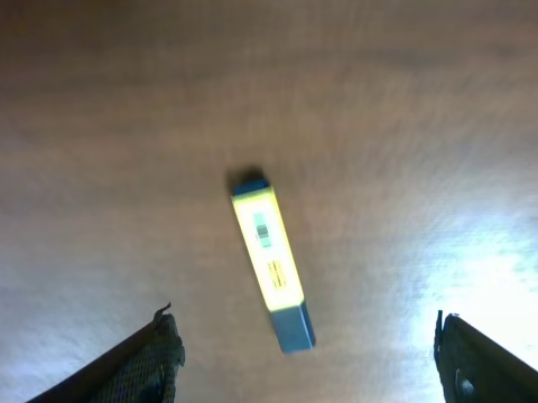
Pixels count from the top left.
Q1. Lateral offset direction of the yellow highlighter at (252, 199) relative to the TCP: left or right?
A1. left

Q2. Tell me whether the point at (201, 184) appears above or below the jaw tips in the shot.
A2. above

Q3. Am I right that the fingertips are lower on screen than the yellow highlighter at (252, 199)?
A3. yes

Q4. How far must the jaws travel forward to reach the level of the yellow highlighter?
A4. 120mm

